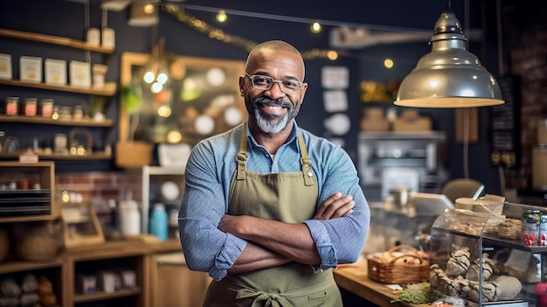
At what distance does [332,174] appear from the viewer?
2.38 m

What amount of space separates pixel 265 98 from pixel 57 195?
3.06m

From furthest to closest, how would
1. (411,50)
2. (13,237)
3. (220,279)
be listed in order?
(411,50) > (13,237) > (220,279)

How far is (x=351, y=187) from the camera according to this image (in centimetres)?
238

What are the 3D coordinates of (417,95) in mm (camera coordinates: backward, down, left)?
(-2729, -283, -704)

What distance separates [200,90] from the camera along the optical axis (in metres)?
5.60

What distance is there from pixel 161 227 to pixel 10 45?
1.96 meters

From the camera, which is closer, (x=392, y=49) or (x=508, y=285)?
(x=508, y=285)

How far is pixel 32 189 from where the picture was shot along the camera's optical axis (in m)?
4.08

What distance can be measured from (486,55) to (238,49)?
95.0 inches

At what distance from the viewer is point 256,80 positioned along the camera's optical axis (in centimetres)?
227

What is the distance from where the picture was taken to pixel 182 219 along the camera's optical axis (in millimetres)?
2211

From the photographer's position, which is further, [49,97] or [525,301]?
[49,97]

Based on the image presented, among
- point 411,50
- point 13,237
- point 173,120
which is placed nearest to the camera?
point 13,237

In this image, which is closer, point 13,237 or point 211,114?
point 13,237

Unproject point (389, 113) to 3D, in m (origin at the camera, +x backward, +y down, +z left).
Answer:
(-7.82, -0.56, -1.63)

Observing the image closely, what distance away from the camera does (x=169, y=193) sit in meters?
5.06

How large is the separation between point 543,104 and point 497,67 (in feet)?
1.94

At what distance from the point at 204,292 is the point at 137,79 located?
2.05 m

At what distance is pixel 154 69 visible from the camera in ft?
16.4

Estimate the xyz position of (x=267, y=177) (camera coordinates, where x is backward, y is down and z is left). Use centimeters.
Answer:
(-230, 10, 2)

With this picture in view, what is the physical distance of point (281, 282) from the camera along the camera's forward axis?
2.26 meters

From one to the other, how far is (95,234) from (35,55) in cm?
160
